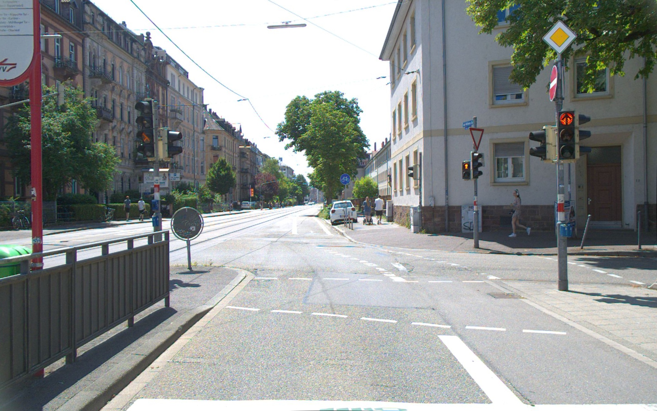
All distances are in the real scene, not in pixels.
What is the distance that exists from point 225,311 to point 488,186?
16.9 metres

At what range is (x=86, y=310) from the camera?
508 centimetres

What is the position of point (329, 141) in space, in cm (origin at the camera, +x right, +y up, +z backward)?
(-47, 546, -5192)

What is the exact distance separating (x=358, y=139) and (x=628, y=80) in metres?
43.4

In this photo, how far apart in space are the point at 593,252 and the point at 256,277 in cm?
1016

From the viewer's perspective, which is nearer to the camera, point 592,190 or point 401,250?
point 401,250

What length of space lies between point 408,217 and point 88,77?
121ft

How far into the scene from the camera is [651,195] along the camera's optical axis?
787 inches

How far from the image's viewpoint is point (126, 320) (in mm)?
5932

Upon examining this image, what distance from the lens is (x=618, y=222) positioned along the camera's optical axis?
21.2 meters

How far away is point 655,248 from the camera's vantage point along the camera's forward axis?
1546 cm

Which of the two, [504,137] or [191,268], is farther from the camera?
[504,137]

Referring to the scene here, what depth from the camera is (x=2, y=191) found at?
123 ft

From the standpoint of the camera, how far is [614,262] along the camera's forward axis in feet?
42.7

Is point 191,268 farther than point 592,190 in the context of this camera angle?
No

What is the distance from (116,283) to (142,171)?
60143mm

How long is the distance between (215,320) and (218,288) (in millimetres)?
2451

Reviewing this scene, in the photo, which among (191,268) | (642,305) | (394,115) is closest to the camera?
(642,305)

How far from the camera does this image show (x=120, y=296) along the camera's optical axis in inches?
233

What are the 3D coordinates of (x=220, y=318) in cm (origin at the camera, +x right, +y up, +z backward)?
(-150, -147, -734)

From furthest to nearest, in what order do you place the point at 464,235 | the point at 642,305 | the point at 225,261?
the point at 464,235
the point at 225,261
the point at 642,305

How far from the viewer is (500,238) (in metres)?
20.2

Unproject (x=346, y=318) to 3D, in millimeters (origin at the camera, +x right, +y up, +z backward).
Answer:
(172, -1488, -7448)
